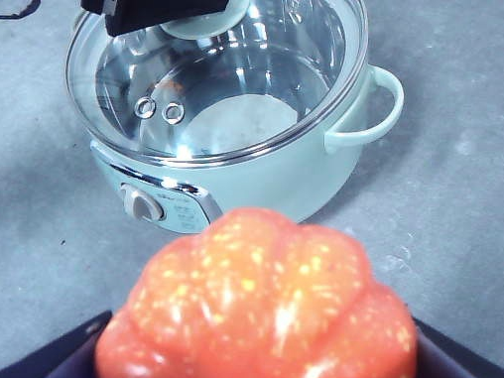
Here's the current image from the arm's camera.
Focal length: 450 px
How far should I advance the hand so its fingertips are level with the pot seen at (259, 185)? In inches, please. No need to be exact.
That'd be 8 inches.
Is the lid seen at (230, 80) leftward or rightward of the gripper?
The lid seen at (230, 80)? left.
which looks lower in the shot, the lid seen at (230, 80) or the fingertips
In the shot, the fingertips appear lower than the lid seen at (230, 80).
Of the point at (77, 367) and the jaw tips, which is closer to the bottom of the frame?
The point at (77, 367) is closer to the bottom edge than the jaw tips.
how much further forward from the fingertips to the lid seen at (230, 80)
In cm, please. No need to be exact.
38 centimeters in the pointing direction.
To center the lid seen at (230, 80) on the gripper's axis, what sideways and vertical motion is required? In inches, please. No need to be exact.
Shift 1 inch left and 2 inches up.
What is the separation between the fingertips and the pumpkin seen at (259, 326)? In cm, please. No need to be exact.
Approximately 5 centimeters.
